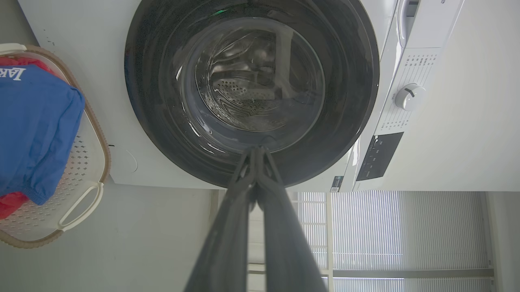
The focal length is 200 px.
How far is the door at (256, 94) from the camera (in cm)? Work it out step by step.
True size ≈ 49.8 cm
Edge pixels: (128, 94), (376, 94)
Size in the image = 376 - 128 = 248 px
Depth = focal length * true size / size in the image = 200 * 49.8 / 248 = 40.2 cm
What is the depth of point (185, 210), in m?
1.240
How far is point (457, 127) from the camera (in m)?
0.491
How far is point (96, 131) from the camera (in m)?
0.434
